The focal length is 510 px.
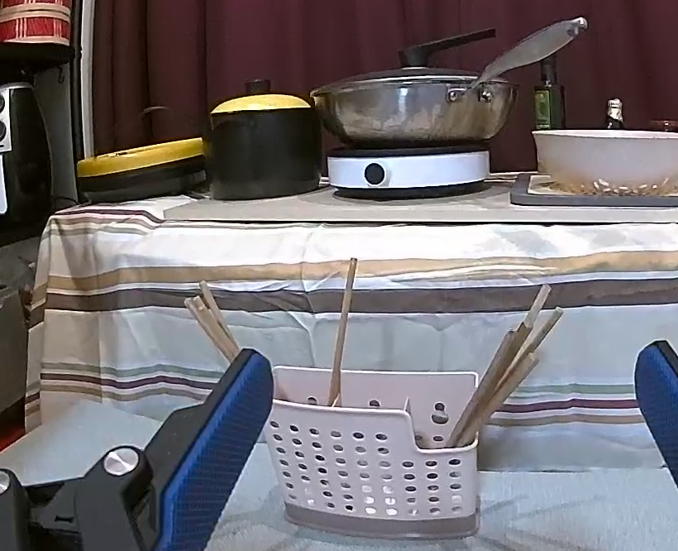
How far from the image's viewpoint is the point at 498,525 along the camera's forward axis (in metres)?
0.419

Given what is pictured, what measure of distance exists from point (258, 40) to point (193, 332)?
754 millimetres

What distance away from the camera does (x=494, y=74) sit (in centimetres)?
55.9

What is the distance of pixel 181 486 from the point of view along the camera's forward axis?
0.086 meters

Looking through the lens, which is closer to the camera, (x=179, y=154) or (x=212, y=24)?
(x=179, y=154)

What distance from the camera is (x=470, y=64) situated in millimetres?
946

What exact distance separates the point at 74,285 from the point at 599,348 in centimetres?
87.9

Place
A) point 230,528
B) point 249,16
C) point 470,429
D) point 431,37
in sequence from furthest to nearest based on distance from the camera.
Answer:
point 249,16 > point 431,37 > point 230,528 > point 470,429

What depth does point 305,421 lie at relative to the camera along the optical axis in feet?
1.355

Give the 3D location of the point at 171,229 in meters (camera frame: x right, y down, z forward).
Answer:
(-0.265, -0.065, 0.763)

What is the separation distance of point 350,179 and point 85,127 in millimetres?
849

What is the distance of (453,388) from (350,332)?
8.16 inches

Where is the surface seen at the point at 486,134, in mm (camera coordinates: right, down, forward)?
(212, -206, 695)

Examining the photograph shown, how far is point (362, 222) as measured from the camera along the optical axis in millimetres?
677

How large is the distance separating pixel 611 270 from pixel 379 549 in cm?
37.1

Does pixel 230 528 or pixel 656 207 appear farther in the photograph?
pixel 656 207

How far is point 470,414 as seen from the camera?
35.9cm

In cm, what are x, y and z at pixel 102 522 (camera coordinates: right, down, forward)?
(-4.3, 4.3, 7.4)

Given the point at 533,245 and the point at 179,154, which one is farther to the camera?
the point at 179,154

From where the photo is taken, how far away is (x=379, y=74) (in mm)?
651

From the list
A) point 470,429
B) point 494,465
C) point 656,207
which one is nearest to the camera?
point 470,429

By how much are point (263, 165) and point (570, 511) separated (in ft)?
2.211

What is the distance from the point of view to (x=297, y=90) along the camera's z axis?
1.154m
